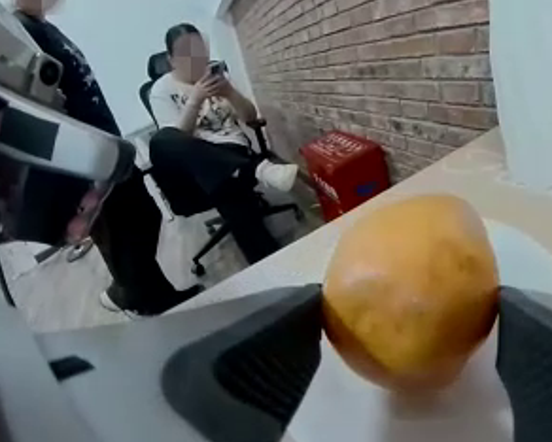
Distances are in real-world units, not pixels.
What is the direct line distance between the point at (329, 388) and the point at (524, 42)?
approx 23 centimeters
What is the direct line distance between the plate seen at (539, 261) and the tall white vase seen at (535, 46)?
approx 14 centimeters
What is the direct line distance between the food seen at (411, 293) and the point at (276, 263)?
approx 16 centimeters
